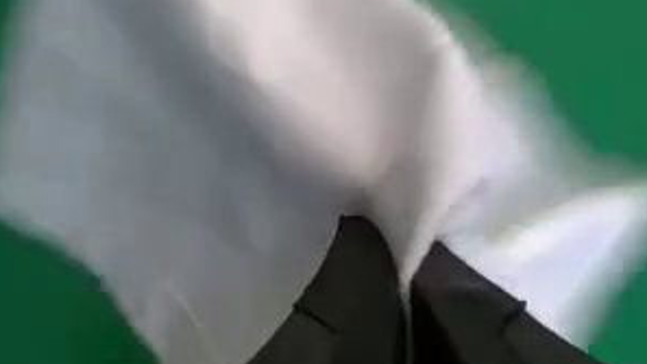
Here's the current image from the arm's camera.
Question: distance the spot at column 315, row 295 and the spot at column 140, row 286
(Unit: meters) Number only.
Answer: 0.072

Question: Tell me the distance from the camera to the spot at column 315, row 295. (Unit: meters) Number only.
Answer: 0.080

Question: I want the depth gap: how far behind the spot at column 365, row 260 is the spot at column 127, row 132? (Unit: meters) Number only.
Answer: 0.048

Question: Tell me the distance from the camera to the spot at column 340, row 110. (Unit: meters) Number only.
Answer: 0.123

Question: How much distance separates the camera from the spot at column 140, row 286? (Unit: meters) Number only.
Answer: 0.143

